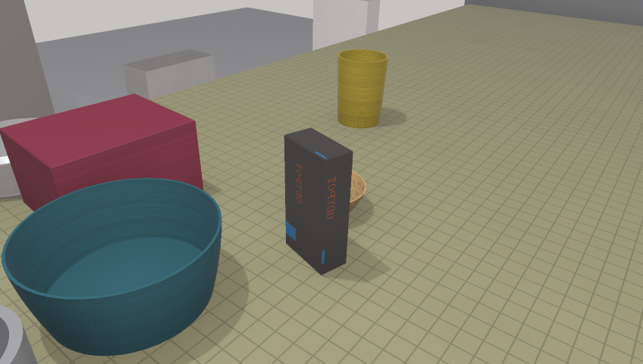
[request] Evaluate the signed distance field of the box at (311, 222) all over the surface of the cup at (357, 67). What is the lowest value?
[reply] 19.1 centimeters
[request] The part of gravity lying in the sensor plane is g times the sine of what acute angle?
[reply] 60°
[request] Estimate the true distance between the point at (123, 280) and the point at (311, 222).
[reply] 11.5 centimeters
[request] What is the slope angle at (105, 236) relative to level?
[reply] 77°
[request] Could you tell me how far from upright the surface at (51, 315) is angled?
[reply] 9°
